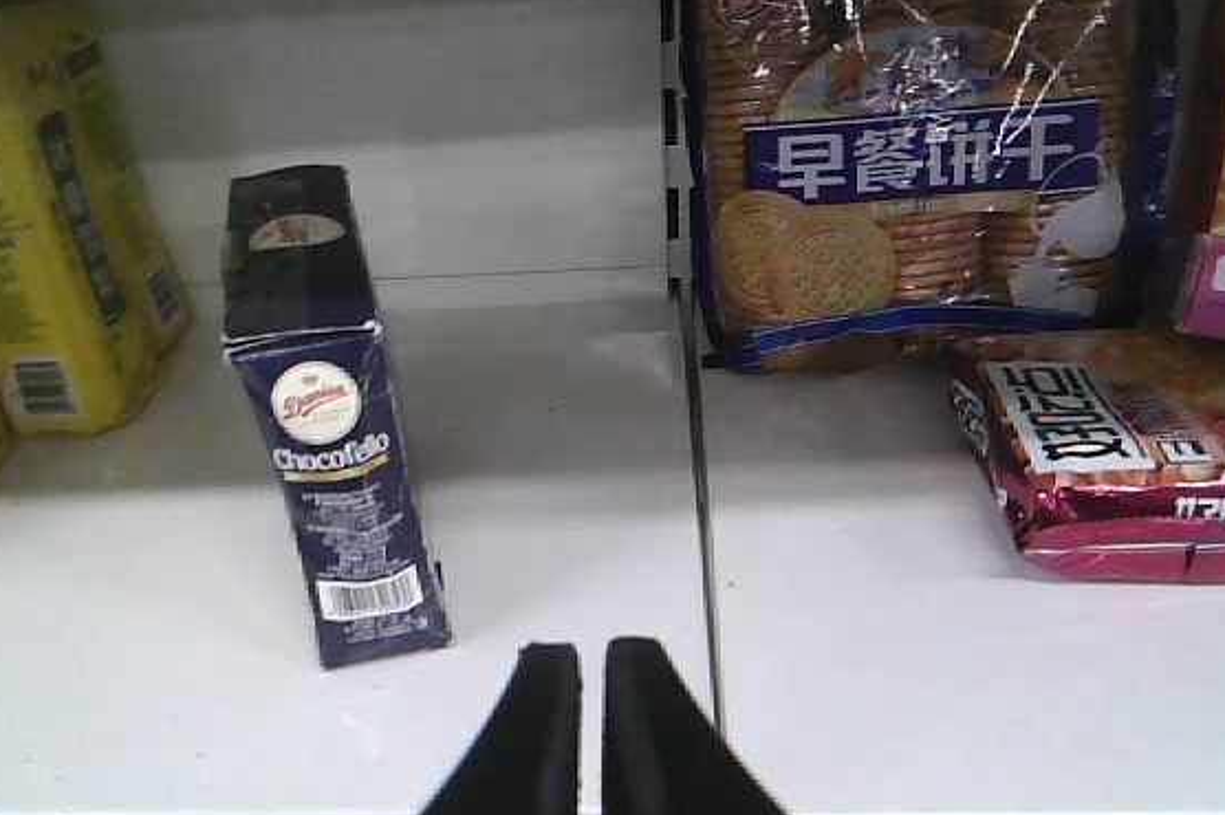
**Tell me the x, y and z of the cracker pack as seen from the camera, in centimeters, with x right, y down, z forward.**
[13.0, -12.8, 43.6]

